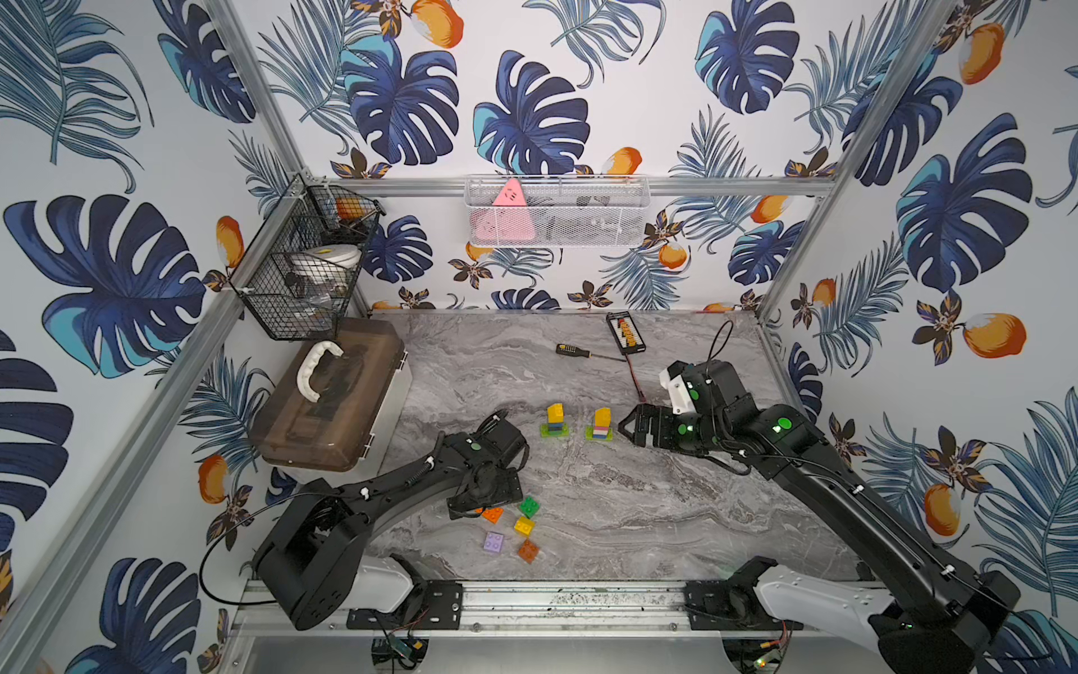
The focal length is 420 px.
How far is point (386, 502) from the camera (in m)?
0.488
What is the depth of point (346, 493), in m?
0.469
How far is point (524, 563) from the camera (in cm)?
81.1
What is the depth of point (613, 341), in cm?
116.7
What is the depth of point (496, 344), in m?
1.160
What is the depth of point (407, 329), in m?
1.196
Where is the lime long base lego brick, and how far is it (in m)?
(546, 429), 0.966 m
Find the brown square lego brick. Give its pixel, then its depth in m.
(529, 551), 0.814 m
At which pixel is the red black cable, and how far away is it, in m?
(630, 364), 1.113 m
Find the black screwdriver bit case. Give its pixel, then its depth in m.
(629, 339), 1.148 m
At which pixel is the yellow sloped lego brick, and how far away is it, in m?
(525, 525), 0.827 m
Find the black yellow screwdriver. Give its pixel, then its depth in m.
(561, 348), 1.117 m
